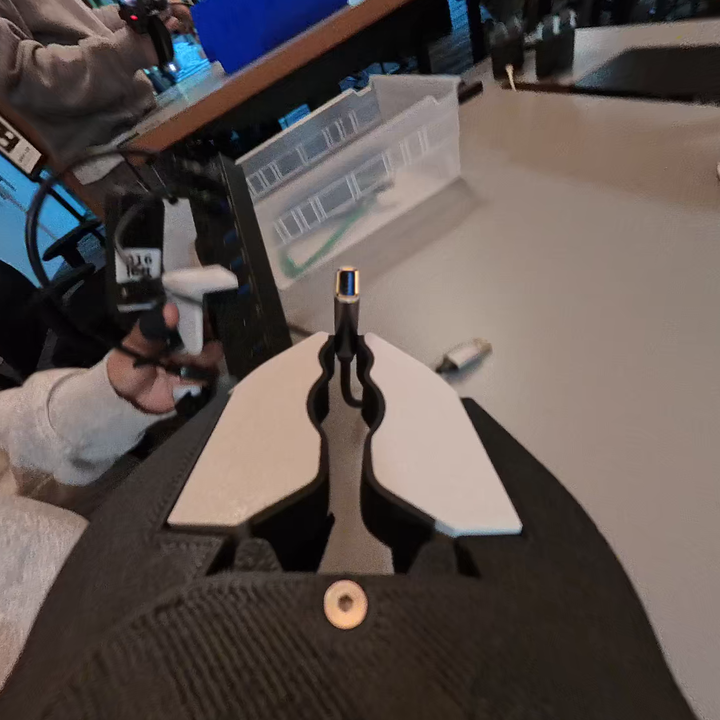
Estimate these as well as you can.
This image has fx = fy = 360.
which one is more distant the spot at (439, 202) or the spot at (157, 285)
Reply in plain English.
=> My answer is the spot at (439, 202).
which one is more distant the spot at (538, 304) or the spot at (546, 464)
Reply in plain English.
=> My answer is the spot at (538, 304).
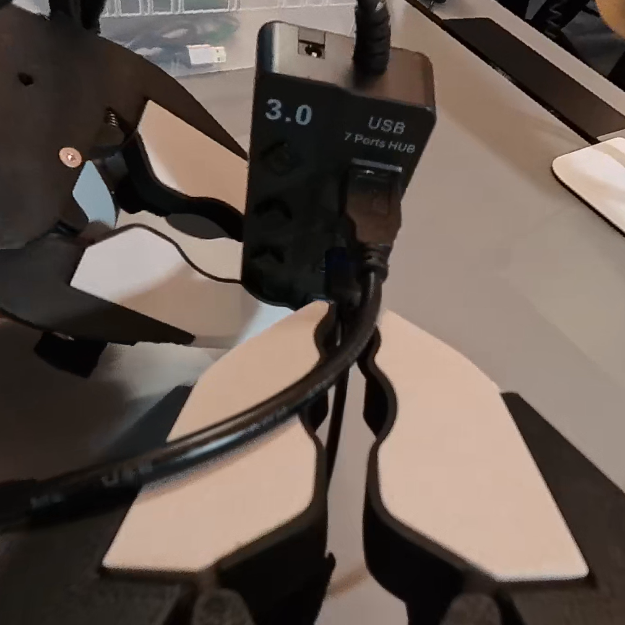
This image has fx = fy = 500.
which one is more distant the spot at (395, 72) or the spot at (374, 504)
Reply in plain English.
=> My answer is the spot at (395, 72).
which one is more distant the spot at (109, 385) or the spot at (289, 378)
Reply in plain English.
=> My answer is the spot at (109, 385).
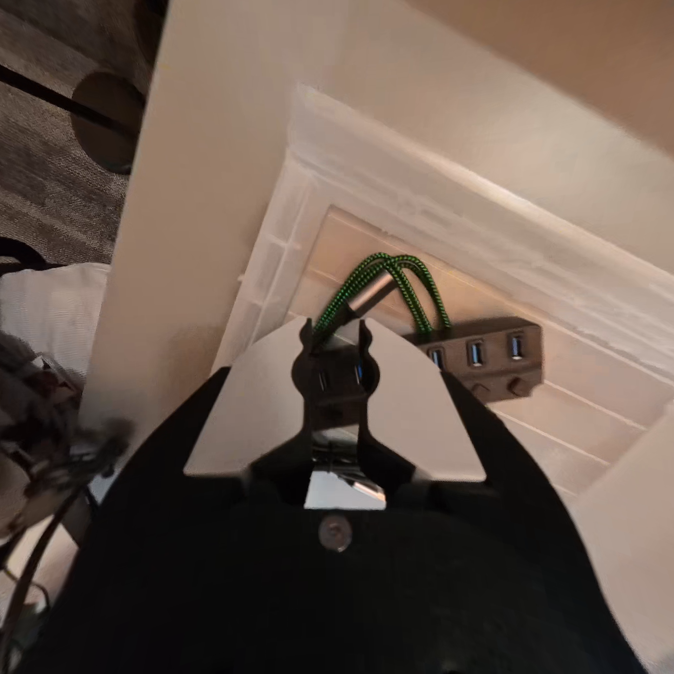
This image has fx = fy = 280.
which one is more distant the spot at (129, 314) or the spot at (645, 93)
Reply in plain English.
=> My answer is the spot at (129, 314).
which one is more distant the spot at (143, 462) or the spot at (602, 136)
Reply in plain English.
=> My answer is the spot at (602, 136).
